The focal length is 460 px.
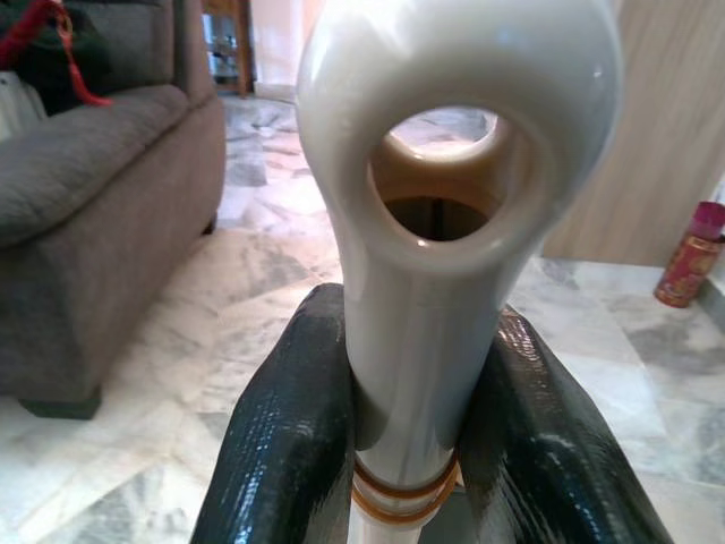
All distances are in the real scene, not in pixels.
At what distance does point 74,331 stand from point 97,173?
288mm

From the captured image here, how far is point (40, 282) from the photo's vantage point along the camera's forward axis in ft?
2.654

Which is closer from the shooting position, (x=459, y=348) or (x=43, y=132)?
(x=459, y=348)

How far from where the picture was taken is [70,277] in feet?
2.695

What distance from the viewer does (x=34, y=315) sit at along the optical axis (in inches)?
32.23

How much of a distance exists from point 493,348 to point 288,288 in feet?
4.263

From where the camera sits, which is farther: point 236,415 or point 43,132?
point 43,132

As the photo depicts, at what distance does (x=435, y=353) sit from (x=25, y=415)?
1.198 meters

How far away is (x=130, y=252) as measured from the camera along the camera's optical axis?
0.933 meters

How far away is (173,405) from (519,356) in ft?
3.465

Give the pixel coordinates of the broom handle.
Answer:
(437,244)

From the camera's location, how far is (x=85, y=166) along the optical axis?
2.707 ft

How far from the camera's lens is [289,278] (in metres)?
1.385

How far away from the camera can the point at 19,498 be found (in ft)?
2.738

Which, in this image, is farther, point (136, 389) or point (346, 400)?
point (136, 389)

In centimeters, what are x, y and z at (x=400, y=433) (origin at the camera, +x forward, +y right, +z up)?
(7.3, 0.5, -2.6)

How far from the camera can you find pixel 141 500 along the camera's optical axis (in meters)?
0.829

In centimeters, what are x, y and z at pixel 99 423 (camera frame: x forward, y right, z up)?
(94.7, -55.1, -31.9)
